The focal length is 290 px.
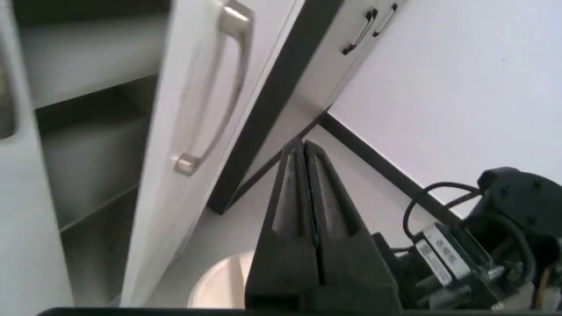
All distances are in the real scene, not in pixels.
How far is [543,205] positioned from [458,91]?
769 millimetres

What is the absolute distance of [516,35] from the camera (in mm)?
750

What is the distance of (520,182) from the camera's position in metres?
0.24

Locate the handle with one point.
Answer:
(240, 81)

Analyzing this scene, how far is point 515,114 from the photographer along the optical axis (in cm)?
83.2

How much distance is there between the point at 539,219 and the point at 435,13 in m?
0.79

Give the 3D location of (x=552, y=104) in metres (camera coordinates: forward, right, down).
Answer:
(0.785, 0.763, -0.161)

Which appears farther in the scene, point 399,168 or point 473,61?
point 399,168

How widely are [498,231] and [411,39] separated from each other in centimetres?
80.4

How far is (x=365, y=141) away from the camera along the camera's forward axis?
1099 mm

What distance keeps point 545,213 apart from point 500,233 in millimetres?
38

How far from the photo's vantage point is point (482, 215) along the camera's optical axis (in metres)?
0.23

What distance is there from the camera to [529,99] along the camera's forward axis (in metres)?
0.80

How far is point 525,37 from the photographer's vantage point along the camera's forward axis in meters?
0.74

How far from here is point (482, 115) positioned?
86.9 cm

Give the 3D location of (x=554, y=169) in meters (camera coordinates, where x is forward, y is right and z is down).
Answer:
(0.857, 0.838, 0.024)

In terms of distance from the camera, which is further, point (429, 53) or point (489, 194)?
point (429, 53)
